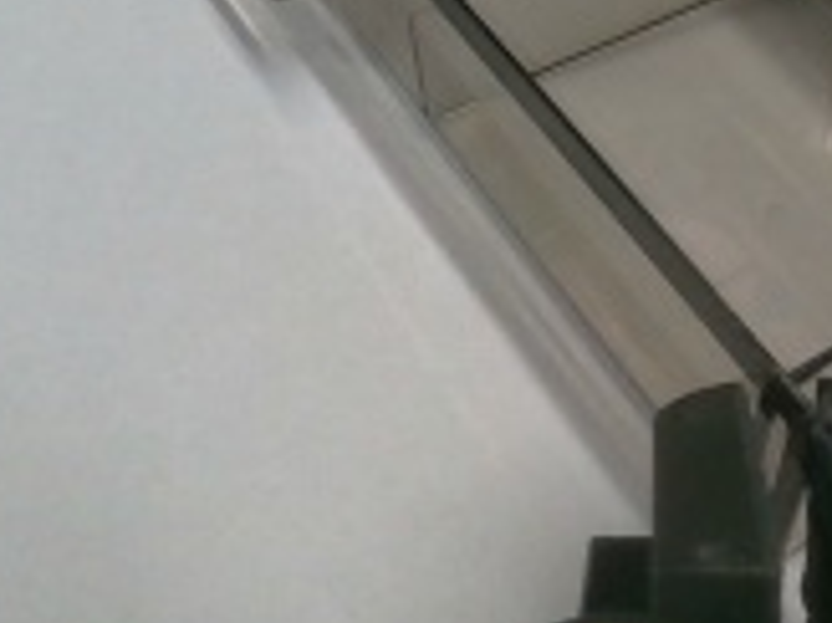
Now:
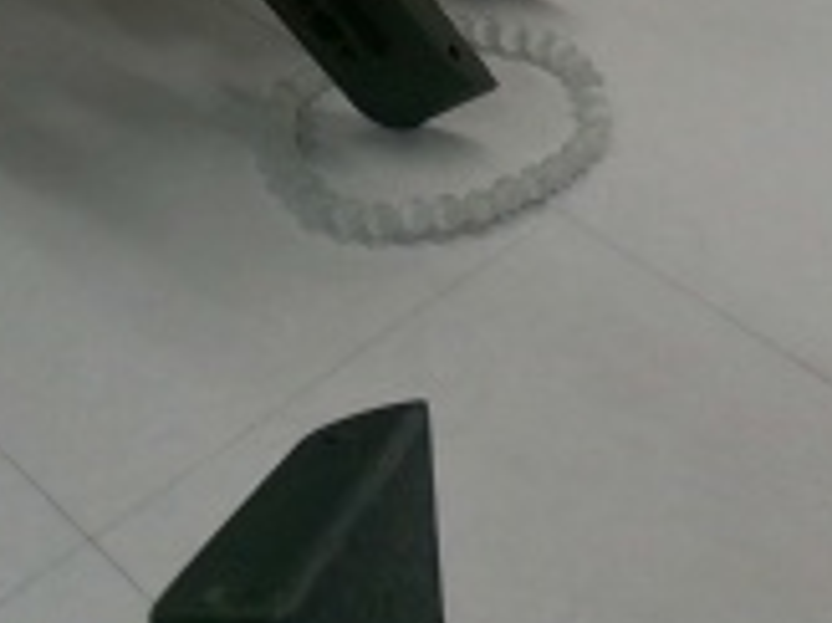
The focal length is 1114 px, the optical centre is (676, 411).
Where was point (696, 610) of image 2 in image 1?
out of view
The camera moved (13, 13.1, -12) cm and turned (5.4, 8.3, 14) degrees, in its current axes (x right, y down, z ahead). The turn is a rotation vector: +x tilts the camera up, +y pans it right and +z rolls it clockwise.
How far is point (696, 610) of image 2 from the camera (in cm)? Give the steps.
In image 1: out of view, so can't triangulate
Depth ≈ 15.0 cm
